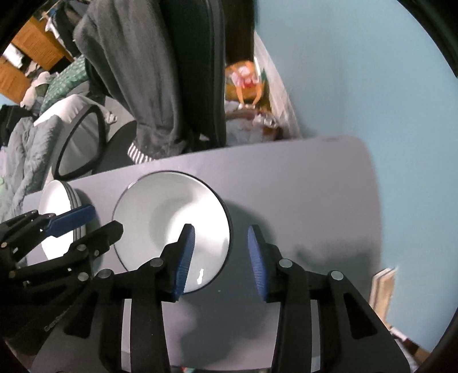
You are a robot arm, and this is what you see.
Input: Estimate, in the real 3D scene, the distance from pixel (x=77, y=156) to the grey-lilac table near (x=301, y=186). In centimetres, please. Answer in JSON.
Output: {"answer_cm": 111.8}
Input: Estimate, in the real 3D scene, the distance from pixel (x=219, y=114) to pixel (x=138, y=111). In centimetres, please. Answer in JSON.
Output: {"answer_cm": 29.7}
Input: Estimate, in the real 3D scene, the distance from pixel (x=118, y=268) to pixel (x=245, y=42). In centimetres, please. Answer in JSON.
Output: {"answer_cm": 101.7}
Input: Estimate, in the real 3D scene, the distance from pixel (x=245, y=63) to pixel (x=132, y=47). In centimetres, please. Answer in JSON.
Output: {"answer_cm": 65.7}
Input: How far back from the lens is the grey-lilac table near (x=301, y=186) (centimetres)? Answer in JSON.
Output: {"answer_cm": 23.3}
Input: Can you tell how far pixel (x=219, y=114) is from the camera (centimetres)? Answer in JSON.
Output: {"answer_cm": 24.1}
